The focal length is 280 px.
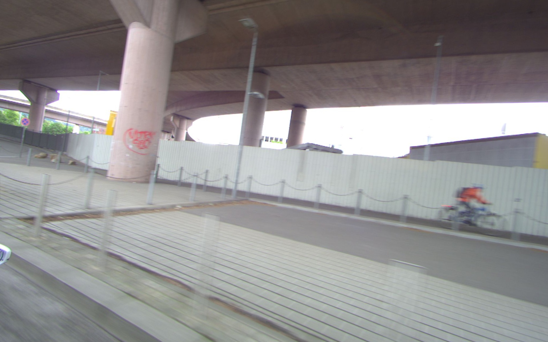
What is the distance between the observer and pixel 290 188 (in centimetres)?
1487

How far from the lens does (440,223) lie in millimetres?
9890

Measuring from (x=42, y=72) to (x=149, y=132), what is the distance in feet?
146

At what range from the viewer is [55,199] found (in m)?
7.08

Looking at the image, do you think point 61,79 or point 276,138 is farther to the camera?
point 276,138

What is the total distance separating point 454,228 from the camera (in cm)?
970

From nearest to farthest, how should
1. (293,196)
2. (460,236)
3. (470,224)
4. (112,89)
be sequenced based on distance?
(460,236), (470,224), (293,196), (112,89)

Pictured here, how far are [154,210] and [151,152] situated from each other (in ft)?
21.4

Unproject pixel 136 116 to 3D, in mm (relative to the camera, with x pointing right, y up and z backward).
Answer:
(-6195, 2685, -12603)

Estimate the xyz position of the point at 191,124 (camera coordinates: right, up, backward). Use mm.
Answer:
(-16173, 9960, -54199)

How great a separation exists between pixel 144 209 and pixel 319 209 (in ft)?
21.8

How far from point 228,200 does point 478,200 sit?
8.58m

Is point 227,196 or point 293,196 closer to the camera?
point 227,196

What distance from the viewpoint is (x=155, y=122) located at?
1313 cm

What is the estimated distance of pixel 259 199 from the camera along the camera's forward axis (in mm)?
12674

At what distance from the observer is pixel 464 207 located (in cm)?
960

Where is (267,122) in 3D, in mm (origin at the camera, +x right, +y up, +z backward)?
(-1954, 13840, -72538)

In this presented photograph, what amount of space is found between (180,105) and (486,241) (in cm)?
4972

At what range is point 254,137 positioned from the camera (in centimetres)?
2399

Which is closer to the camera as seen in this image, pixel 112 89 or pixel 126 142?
pixel 126 142

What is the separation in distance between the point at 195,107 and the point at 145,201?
39258 mm

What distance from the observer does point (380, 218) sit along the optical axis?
35.9 feet

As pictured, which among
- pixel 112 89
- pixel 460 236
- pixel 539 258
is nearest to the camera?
pixel 539 258
